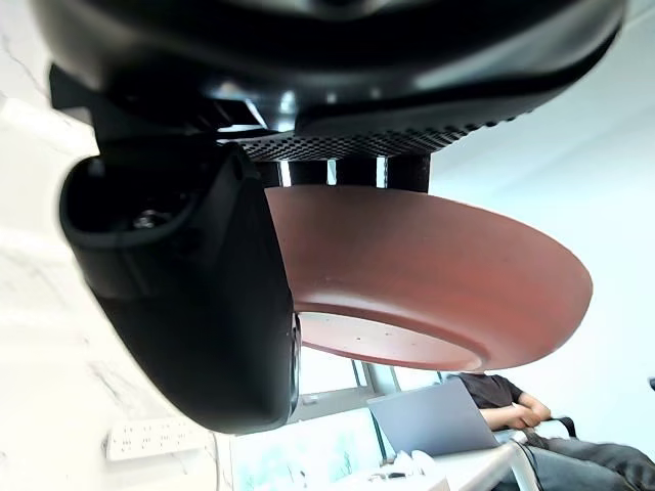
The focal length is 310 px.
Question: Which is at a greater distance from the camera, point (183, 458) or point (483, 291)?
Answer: point (183, 458)

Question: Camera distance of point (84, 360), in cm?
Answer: 68.6

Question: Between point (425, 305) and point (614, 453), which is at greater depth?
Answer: point (614, 453)

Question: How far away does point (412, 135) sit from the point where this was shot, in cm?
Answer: 6.9

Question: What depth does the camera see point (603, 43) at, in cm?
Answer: 4.9

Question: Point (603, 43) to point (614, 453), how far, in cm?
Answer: 168.7

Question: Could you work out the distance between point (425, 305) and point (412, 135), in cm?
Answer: 4.6

